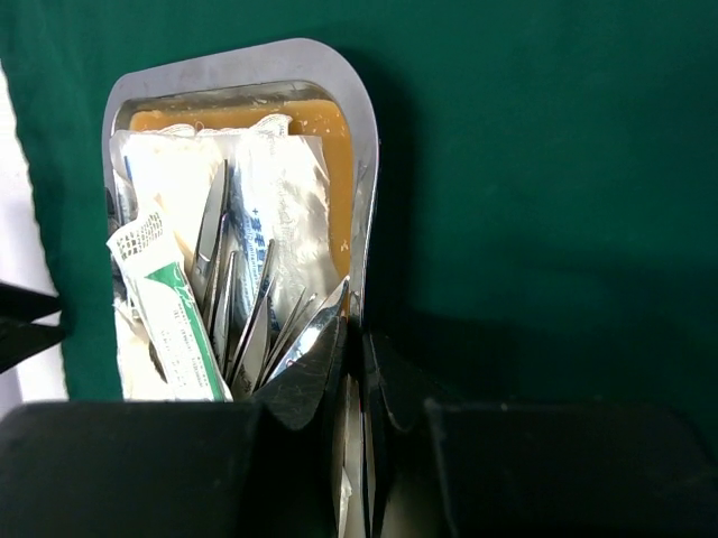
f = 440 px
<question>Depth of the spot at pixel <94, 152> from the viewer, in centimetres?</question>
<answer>About 26.0 centimetres</answer>
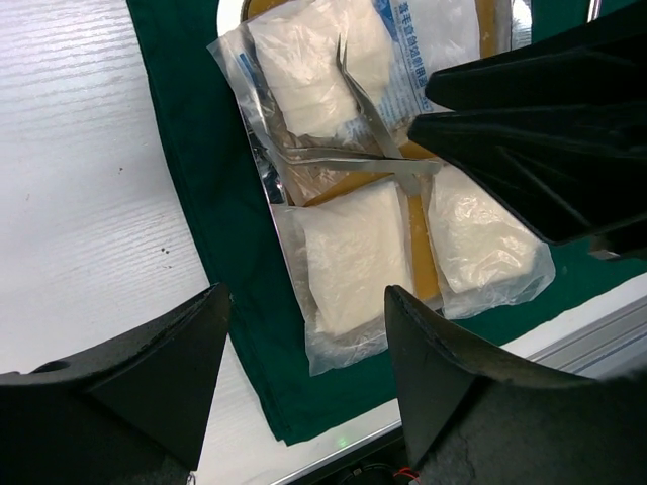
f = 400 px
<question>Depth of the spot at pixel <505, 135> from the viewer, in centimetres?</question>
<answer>About 14.0 centimetres</answer>
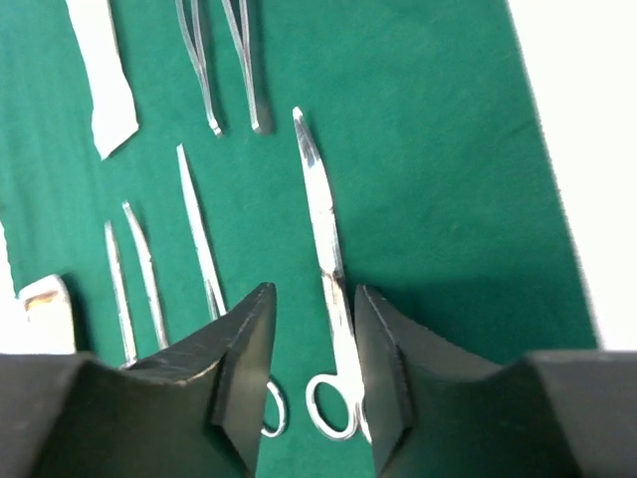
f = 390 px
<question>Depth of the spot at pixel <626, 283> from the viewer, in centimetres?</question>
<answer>About 9.9 centimetres</answer>
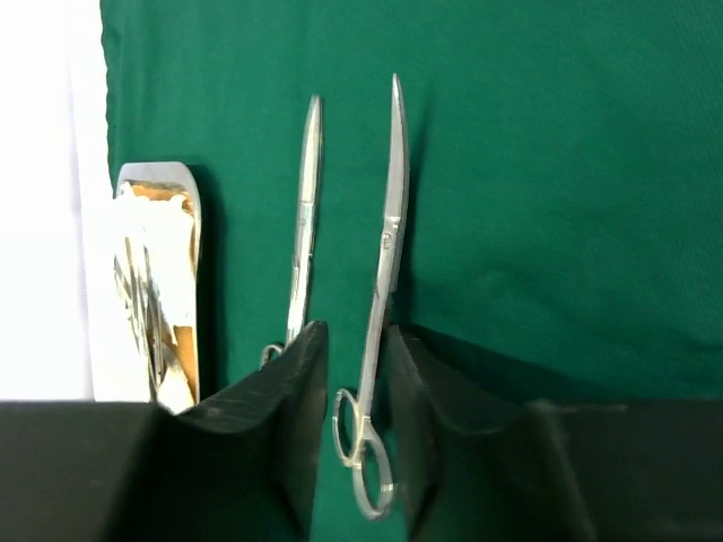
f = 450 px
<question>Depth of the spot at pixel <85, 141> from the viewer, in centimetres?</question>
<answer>About 51.8 centimetres</answer>
